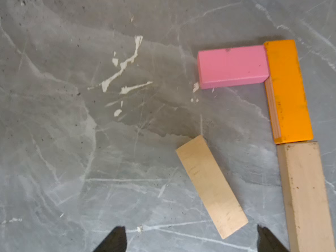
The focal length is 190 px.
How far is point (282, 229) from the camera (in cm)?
16.2
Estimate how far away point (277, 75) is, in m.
0.167
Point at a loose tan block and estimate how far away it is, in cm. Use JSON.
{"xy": [210, 184], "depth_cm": 15.1}
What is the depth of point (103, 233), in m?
0.156
